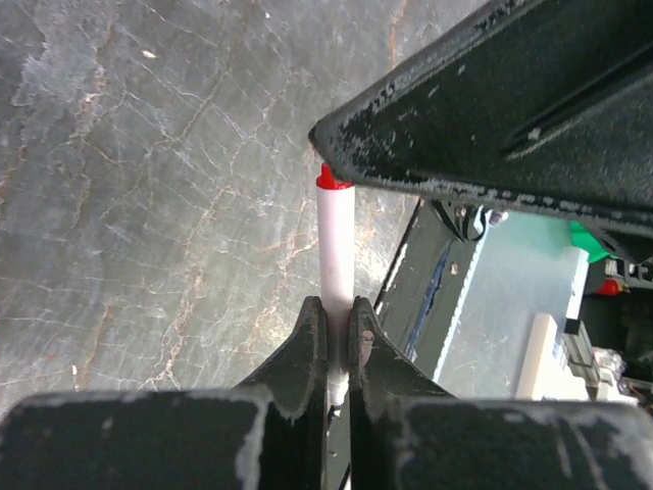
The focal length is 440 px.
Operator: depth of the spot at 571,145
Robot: The camera is 81 millimeters from the spot at 571,145.
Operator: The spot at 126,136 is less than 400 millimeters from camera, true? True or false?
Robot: true
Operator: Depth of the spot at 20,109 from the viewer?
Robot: Depth: 170 millimeters.
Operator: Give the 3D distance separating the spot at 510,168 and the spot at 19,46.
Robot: They're about 182 millimeters apart.
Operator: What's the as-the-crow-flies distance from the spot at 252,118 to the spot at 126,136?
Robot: approx 72 millimeters
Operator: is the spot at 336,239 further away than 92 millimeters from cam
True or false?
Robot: true
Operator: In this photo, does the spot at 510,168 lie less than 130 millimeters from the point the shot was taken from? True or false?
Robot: true
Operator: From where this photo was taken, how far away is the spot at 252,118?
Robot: 247 millimeters.
